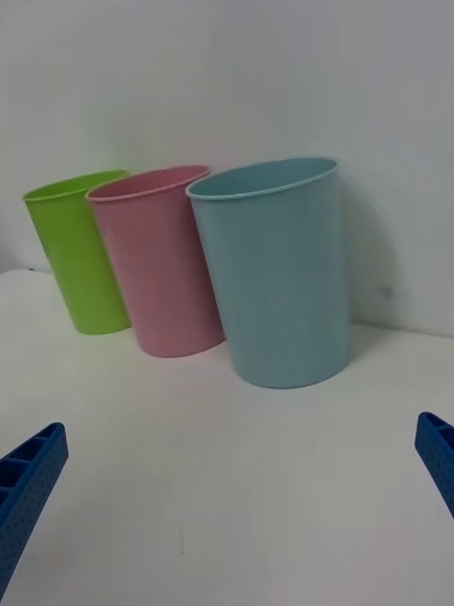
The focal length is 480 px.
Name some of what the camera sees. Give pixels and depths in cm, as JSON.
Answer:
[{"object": "light blue bin", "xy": [273, 272], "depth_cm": 46.2}, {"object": "pink bin", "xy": [160, 260], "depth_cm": 57.1}]

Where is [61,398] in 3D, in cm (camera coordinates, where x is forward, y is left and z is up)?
(59.7, 20.7, -12.0)

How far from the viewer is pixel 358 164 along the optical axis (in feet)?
1.74

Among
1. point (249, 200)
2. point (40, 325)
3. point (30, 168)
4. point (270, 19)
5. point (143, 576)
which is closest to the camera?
point (143, 576)

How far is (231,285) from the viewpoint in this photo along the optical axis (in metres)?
0.49

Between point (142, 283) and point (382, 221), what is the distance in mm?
297

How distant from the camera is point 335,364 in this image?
20.61 inches

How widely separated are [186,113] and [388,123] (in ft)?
0.93

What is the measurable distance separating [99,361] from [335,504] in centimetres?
40.3

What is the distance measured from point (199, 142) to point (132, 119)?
0.432 ft

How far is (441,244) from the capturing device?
1.689 feet

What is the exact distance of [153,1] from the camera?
59.9cm

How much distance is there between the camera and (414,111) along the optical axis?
472 mm

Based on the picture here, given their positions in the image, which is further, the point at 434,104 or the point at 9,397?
the point at 9,397

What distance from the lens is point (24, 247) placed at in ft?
3.70

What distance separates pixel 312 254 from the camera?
45.8cm

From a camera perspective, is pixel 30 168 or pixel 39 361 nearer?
pixel 39 361

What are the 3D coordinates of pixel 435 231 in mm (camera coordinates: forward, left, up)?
(513, -230, 79)
